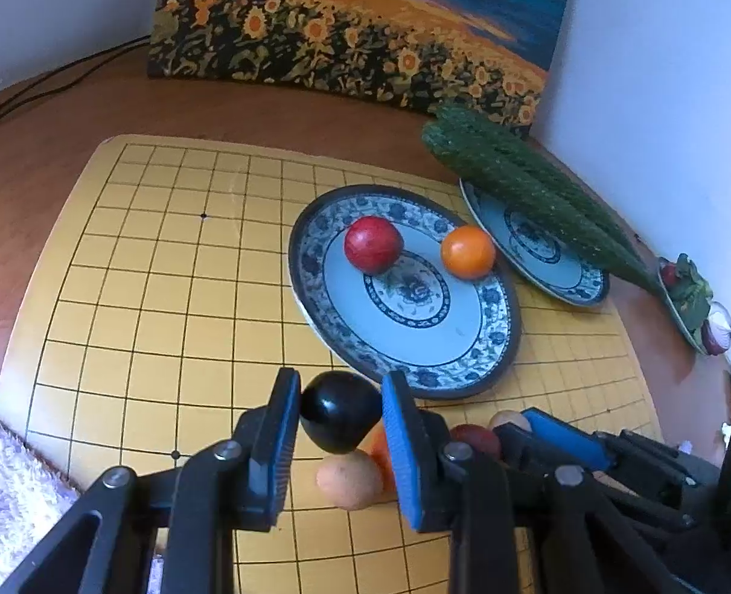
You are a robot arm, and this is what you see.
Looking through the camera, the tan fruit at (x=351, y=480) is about 12.6 cm away.
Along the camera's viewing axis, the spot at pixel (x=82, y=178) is 18.0 cm out.
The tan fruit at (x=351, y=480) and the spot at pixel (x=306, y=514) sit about 3.0 cm from each other.
